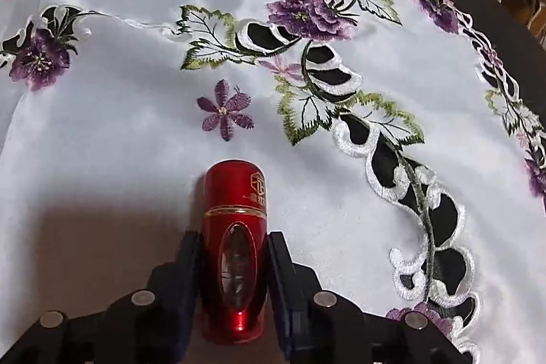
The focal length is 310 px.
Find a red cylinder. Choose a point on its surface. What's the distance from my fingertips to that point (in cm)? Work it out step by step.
Where the fingertips would meet: pixel (234, 245), depth ≈ 12.9 cm
Red cylinder: pixel (235, 199), depth ≈ 10.9 cm
Forward = object depth − fingertip depth = 10.9 − 12.9 = -2.0 cm
Right of the fingertips ≈ 0.0 cm
Down from the fingertips ≈ -2.3 cm
Total distance = √(forward² + right² + down²) = √((-2.0)² + 0.0² + (-2.3)²) = 3.0 cm
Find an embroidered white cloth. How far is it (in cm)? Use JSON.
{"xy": [23, 170], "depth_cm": 13.5}
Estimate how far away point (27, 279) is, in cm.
11.1
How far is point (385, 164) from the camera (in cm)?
13.4
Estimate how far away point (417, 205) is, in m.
0.126
